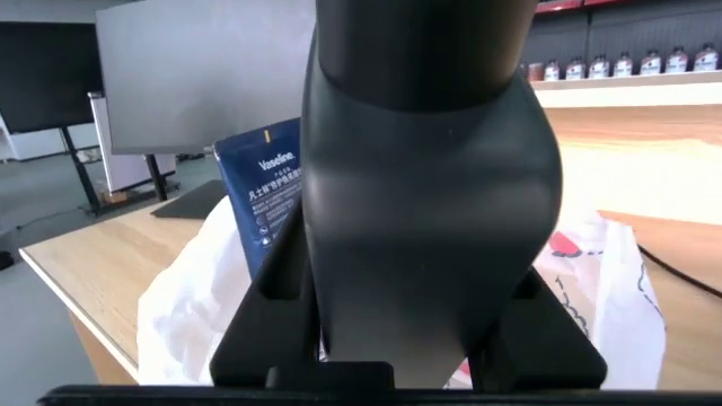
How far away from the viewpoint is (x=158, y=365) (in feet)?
0.653

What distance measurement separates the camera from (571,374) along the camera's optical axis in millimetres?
66

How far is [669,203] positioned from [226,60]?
0.724 metres

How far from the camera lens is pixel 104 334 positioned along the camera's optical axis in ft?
1.273

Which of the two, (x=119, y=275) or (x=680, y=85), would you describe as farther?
(x=119, y=275)

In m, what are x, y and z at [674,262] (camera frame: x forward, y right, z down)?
(0.398, 0.340, 0.069)

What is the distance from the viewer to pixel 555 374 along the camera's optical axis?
0.066m

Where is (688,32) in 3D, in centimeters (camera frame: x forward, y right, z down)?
(79.4, 70.5, -35.9)

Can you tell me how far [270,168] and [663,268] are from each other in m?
0.418

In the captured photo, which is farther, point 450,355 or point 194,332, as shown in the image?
point 194,332

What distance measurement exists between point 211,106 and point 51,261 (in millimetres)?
368

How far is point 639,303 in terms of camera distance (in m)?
0.197

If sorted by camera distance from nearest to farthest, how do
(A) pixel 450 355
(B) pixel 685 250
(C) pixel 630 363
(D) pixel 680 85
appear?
(A) pixel 450 355 < (C) pixel 630 363 < (D) pixel 680 85 < (B) pixel 685 250

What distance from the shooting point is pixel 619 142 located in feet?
1.557

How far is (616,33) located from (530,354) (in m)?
1.063

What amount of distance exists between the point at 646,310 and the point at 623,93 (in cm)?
26.3

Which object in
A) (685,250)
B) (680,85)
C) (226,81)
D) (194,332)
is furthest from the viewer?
(226,81)

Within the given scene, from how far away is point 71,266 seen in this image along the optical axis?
56.0 cm

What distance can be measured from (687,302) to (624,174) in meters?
0.201

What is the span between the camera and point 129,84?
2.442ft

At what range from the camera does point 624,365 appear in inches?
6.89

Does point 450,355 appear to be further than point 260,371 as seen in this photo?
Yes

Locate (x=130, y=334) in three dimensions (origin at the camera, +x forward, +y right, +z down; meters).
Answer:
(0.387, -0.243, 0.143)
